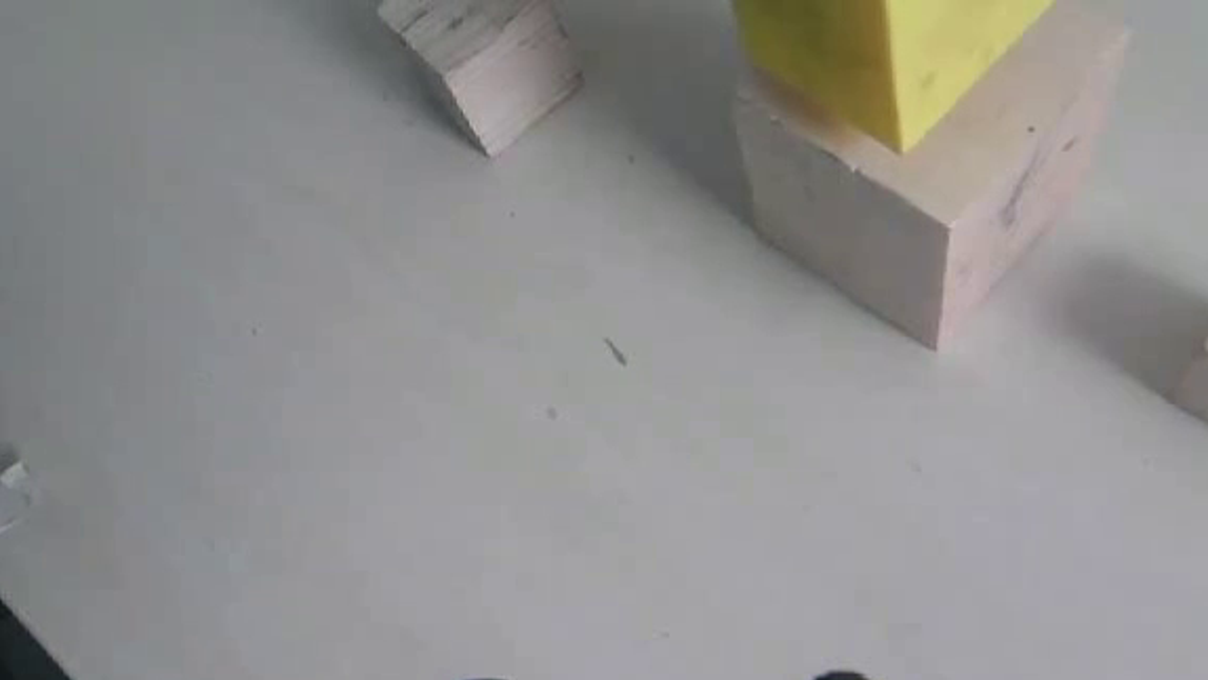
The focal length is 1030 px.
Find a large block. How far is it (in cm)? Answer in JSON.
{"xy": [920, 230], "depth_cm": 29.5}
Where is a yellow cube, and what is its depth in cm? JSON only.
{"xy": [889, 64], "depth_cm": 24.7}
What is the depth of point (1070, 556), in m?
0.322
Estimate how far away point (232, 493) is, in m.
0.398
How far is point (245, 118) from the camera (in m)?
0.461
